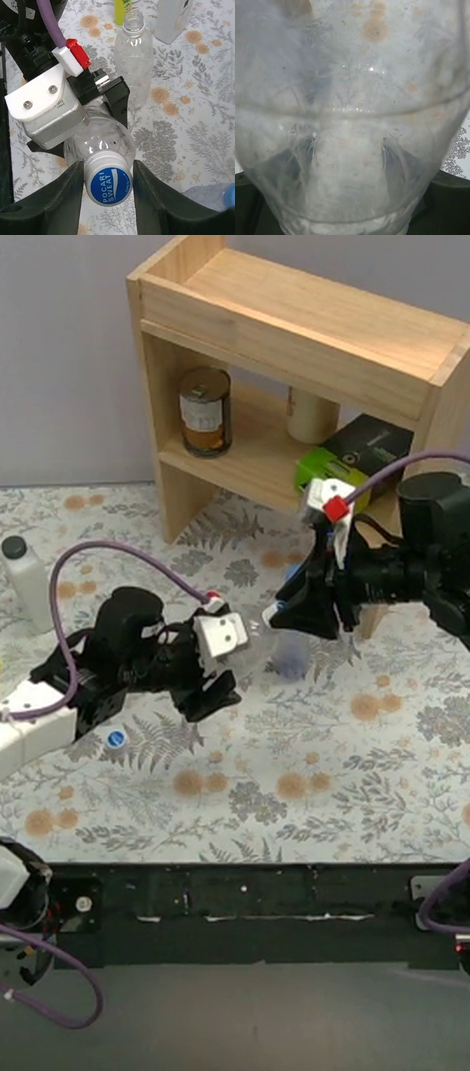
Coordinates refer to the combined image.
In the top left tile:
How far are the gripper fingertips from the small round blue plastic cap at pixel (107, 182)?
1.5 cm
